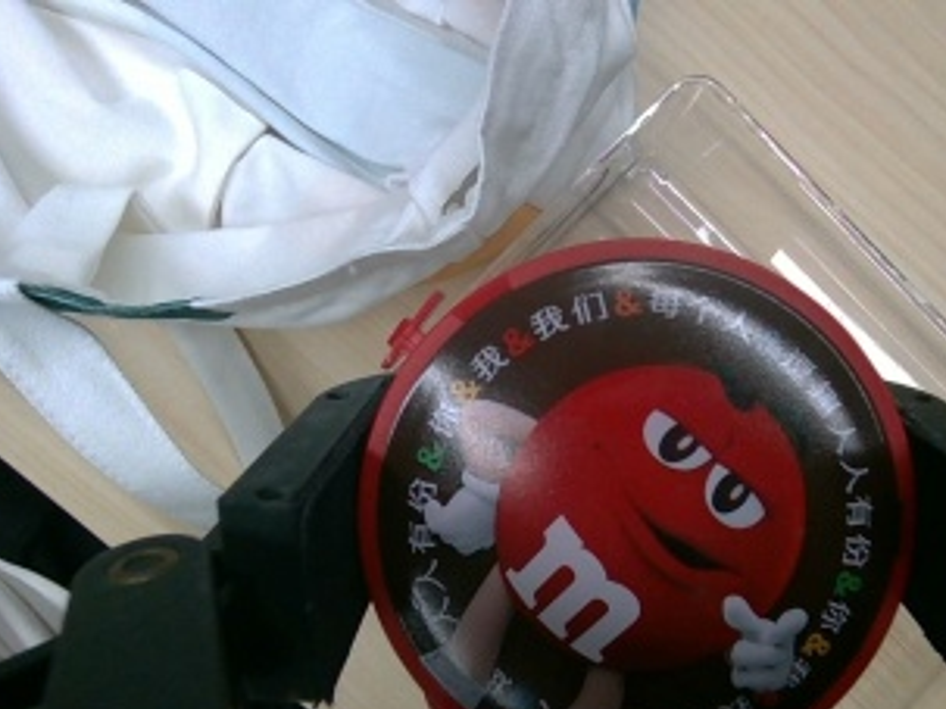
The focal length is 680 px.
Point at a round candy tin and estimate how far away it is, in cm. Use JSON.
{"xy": [635, 504], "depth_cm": 6.8}
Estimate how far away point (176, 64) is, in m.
0.254
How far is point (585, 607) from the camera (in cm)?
6.8
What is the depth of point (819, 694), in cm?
7.0
